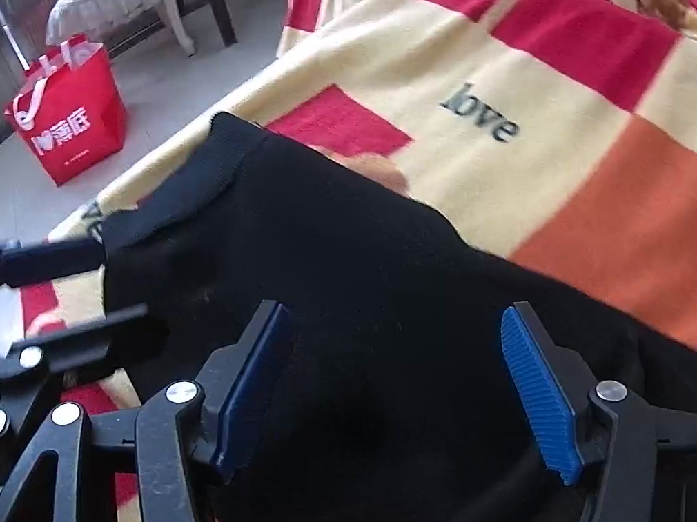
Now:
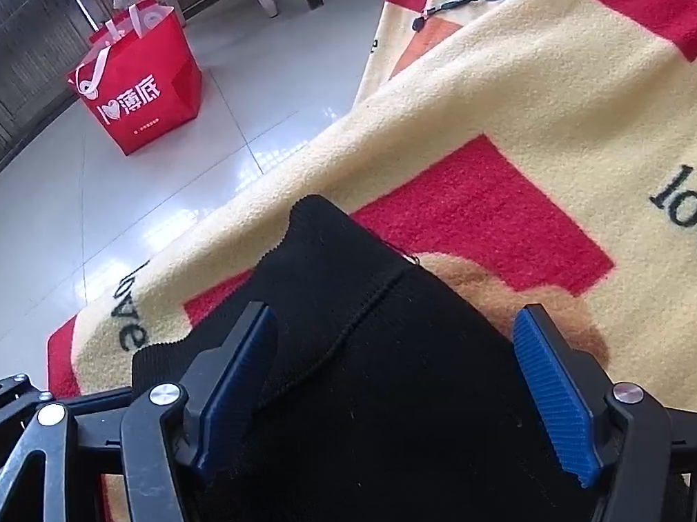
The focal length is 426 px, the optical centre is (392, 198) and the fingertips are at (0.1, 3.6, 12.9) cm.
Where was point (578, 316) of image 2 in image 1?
[386, 166]
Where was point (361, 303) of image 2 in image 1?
[248, 152]
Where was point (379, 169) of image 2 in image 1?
[265, 108]
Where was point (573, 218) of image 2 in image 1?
[387, 120]
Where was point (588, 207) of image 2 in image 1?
[398, 113]
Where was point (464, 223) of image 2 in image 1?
[317, 129]
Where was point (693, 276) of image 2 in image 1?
[469, 140]
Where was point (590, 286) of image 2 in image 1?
[395, 151]
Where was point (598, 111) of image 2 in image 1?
[409, 60]
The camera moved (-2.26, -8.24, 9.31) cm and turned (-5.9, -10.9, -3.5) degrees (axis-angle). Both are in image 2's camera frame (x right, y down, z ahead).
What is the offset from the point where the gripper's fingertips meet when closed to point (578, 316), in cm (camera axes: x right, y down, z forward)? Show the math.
In image 1: (386, 166)
Lens distortion: large, but it mostly cancels out here
Corrected for the turn = (386, 166) rotated by (5.9, 10.9, 3.5) degrees = (472, 123)
Parallax in y = 123 − 316 = -193 px
Pixels from centre = 123 − 198 = -75 px
Depth = (focal length × move down − pixels from centre × move ahead) ÷ parallax = (426 × (-8.24) − (-75) × 9.31) ÷ (-193) = (-3510.24 − (-698.25)) ÷ (-193) = -2811.99 ÷ (-193) = 14.6 cm
Right of the camera ≈ 7.1 cm
Down from the camera ≈ 4.5 cm
From the fingertips = (right, down, depth) − fingertips = (7.1, 4.5, 14.6) − (0.1, 3.6, 12.9) = (7.0, 0.9, 1.7) cm
Between the fingers? no
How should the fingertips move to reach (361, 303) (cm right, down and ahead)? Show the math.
In image 1: (248, 152)
Lens distortion: small
Corrected for the turn = (248, 152) rotated by (5.9, 10.9, 3.5) degrees = (336, 104)
Parallax in y = 104 − 303 = -199 px
Pixels from centre = 104 − 198 = -94 px
Depth = (focal length × move down − pixels from centre × move ahead) ÷ parallax = (426 × (-8.24) − (-94) × 9.31) ÷ (-199) = (-3510.24 − (-875.14)) ÷ (-199) = -2635.1 ÷ (-199) = 13.2 cm
Right of the camera = (x − centre x) × depth ÷ focal length = (361 − 392) × 13.2 ÷ 426 = -1.0 cm
Down from the camera = (y − centre y) × depth ÷ focal length = (303 − 198) × 13.2 ÷ 426 = 3.3 cm
From the fingertips = (right, down, depth) − fingertips = (-1.0, 3.3, 13.2) − (0.1, 3.6, 12.9) = (-1.1, -0.3, 0.3) cm
Between the fingers? yes
